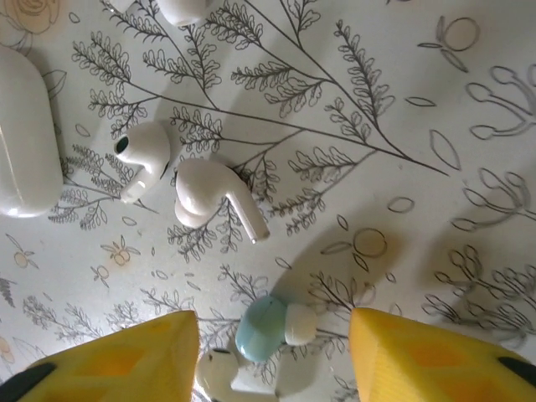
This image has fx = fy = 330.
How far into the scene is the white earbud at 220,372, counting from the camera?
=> 127mm
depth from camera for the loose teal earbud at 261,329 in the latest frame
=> 100mm
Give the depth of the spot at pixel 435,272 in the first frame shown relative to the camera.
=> 88mm
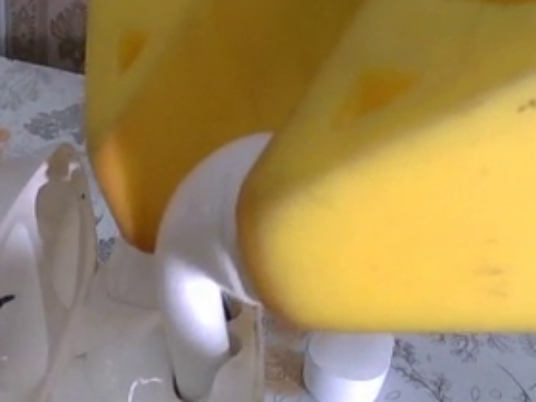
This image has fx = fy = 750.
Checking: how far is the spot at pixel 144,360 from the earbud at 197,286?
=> 12mm
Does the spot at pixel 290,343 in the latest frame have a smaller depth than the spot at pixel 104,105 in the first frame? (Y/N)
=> N
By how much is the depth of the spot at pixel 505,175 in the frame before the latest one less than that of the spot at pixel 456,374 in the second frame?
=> 343mm
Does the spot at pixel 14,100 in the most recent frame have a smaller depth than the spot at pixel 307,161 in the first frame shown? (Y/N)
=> N
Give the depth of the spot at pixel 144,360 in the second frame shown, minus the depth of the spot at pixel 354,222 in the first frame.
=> -21mm
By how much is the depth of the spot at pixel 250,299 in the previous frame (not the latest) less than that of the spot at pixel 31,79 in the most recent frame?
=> 605mm
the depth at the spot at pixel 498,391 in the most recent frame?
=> 413mm
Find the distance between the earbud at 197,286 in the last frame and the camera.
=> 66mm
